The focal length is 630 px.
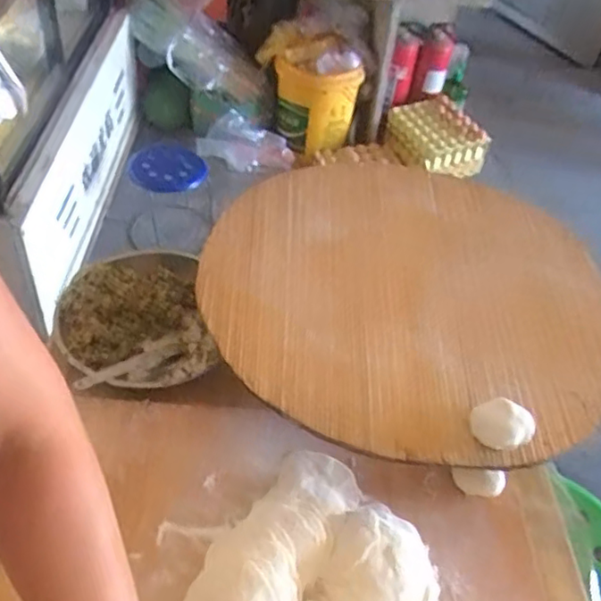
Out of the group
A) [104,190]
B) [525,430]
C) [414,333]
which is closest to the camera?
[525,430]

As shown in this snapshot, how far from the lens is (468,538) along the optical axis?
61.2 cm

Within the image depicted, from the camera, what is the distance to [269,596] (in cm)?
53.3

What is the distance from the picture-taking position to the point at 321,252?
0.746 meters

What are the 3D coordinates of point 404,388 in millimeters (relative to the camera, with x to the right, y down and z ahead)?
(99, 83, 597)

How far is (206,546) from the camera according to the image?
58.9cm

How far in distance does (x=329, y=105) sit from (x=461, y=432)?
1730 millimetres

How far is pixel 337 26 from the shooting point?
2.094 m

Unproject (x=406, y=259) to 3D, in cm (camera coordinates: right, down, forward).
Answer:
(12.7, -4.9, 75.5)

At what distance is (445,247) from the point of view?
0.774m

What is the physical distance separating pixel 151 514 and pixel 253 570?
125mm

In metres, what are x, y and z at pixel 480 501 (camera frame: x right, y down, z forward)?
(0.182, 0.204, 0.638)

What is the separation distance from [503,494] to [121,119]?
1699mm

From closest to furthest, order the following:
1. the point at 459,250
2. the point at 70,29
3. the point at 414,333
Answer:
the point at 414,333 → the point at 459,250 → the point at 70,29

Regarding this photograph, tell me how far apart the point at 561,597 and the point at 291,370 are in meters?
0.330

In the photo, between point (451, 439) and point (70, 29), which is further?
point (70, 29)

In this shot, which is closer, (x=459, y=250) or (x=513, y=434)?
(x=513, y=434)

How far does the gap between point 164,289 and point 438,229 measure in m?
0.357

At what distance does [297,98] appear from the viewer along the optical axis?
7.206ft

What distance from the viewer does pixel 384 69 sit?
7.043 ft

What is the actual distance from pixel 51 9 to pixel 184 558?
153.3 cm

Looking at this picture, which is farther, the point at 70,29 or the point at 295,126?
the point at 295,126

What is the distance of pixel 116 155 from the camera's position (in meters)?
1.950
